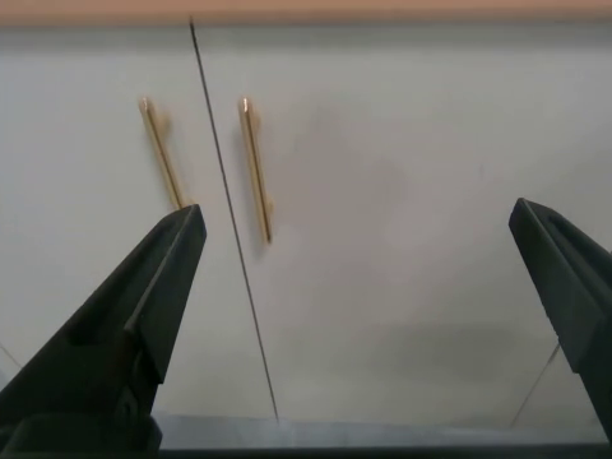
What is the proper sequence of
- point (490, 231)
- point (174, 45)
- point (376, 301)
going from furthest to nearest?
point (376, 301) > point (490, 231) > point (174, 45)

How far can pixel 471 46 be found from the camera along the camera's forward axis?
294mm

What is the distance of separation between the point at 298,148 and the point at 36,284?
40.0 cm

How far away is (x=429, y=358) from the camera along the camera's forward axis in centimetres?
57.8

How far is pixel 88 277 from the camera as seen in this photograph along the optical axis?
1.704 feet

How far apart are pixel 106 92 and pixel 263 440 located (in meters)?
0.731

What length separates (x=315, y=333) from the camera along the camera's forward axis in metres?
0.558

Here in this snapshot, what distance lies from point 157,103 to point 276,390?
1.631 ft

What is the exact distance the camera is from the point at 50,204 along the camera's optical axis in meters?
0.443

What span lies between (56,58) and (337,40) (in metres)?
0.217

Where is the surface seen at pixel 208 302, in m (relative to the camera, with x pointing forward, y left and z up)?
(0.532, 0.123, -0.093)

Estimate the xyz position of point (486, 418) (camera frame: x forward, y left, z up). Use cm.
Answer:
(68.8, -31.1, -32.6)

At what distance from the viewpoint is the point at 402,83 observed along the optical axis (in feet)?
1.044

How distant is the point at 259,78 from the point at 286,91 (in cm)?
2.3

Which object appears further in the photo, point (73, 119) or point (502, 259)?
point (502, 259)

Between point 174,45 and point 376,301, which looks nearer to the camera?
point 174,45

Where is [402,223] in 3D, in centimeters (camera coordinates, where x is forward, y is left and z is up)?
(41.6, -9.8, 0.6)

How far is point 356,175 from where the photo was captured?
38.1 centimetres

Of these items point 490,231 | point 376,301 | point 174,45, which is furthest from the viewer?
point 376,301

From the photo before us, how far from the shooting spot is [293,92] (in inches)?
13.10

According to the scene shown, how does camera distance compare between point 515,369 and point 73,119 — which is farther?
point 515,369

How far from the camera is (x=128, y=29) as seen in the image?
31.1 cm

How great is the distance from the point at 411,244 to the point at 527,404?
16.64 inches
